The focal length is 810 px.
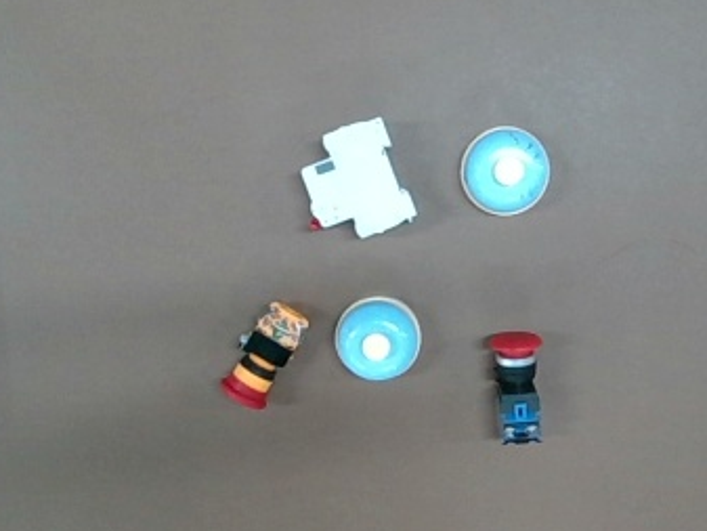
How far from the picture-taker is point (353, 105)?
60.3cm

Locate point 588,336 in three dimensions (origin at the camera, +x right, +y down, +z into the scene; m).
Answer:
(0.179, 0.054, 0.605)

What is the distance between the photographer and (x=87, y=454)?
0.648 meters

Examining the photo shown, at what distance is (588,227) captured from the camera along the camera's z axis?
23.49 inches

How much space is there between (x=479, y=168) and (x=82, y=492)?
0.399 m

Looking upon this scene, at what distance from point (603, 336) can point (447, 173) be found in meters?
0.171

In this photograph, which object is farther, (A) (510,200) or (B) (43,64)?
(B) (43,64)

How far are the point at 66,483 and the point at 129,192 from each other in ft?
0.777

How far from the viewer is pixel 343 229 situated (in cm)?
61.3

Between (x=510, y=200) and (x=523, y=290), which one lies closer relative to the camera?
(x=510, y=200)

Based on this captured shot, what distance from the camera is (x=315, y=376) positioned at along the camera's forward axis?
24.66 inches

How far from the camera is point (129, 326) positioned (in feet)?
2.080

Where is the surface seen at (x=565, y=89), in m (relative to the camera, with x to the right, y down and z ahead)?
(0.155, -0.129, 0.588)

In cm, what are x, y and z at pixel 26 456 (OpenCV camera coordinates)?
(-25.7, 15.1, 65.2)

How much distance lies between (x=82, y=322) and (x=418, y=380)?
0.261 m

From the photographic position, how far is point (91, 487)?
651mm

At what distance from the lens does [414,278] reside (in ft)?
2.009

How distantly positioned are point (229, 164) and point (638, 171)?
0.995 ft

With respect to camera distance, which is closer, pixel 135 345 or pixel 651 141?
pixel 651 141

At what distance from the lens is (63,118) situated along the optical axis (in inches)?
24.48

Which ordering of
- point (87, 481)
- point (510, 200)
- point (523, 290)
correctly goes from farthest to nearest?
point (87, 481) → point (523, 290) → point (510, 200)

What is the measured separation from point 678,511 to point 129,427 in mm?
436

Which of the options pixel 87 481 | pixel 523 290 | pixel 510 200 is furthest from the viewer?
pixel 87 481
